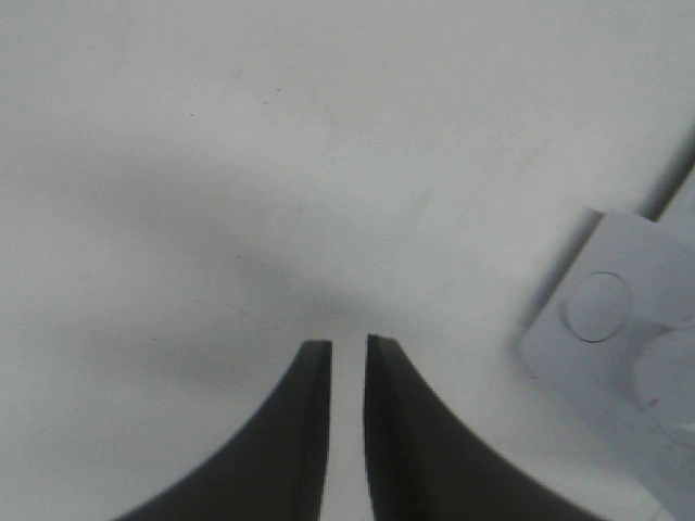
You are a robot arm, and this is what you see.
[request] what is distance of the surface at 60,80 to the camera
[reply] The depth is 0.211 metres.
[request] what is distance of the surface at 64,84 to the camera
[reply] The depth is 0.212 metres.
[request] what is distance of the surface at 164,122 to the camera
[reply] The depth is 0.226 metres.
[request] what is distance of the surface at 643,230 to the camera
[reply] The depth is 0.274 metres.
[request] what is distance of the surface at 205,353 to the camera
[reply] The depth is 0.269 metres.
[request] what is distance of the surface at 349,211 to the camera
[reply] The depth is 0.260 metres.
